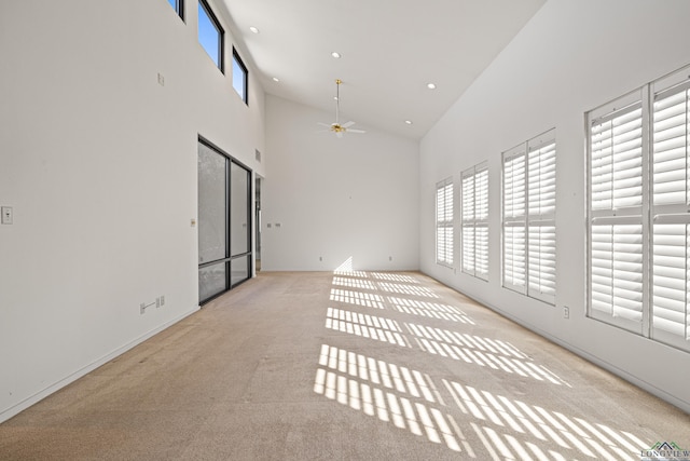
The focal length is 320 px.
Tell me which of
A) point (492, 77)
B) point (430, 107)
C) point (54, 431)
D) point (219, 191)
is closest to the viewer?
point (54, 431)

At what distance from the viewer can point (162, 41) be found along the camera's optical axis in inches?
149

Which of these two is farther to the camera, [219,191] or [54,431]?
[219,191]

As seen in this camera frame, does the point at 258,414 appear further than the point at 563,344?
No

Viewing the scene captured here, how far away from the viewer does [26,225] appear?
2.12 metres

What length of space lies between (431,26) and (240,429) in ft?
16.2

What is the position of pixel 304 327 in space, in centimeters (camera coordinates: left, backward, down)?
(49, -385, 118)

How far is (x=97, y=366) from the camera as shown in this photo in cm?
274

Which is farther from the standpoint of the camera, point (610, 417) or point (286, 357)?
point (286, 357)

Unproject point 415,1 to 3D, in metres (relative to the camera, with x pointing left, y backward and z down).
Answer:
(-0.87, -3.89, -2.82)

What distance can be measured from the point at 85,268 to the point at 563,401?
3781 millimetres

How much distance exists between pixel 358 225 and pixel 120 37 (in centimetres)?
679

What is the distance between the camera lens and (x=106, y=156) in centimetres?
286

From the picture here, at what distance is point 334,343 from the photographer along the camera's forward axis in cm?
329

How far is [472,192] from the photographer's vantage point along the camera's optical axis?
5.40 meters

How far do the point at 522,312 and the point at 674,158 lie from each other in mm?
2324

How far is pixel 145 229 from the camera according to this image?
136 inches

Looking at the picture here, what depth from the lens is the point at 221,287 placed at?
5.95m

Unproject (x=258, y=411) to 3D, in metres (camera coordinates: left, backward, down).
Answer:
(0.56, -2.04, 1.17)

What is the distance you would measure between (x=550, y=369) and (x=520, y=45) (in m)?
3.73

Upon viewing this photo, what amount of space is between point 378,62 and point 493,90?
2048mm

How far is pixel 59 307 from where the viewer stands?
2375 mm

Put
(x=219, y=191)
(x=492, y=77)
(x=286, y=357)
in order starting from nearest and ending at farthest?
1. (x=286, y=357)
2. (x=492, y=77)
3. (x=219, y=191)
